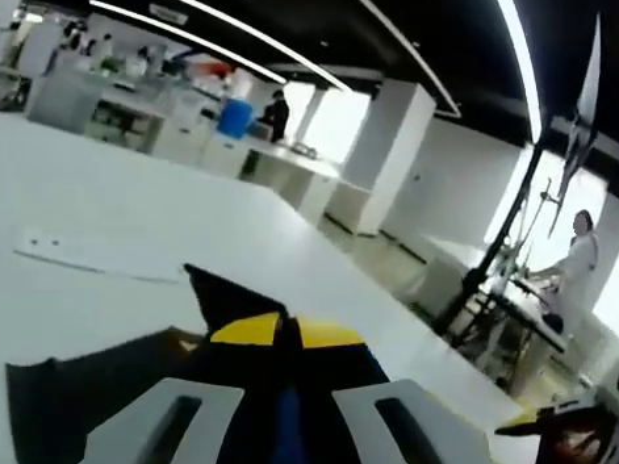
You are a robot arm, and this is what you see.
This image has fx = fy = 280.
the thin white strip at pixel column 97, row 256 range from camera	11.5 inches
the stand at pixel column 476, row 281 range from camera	25.4 inches
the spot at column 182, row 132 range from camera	75.4 inches
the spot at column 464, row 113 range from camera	164.5 inches
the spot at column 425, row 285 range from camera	83.3 inches
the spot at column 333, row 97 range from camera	224.2 inches
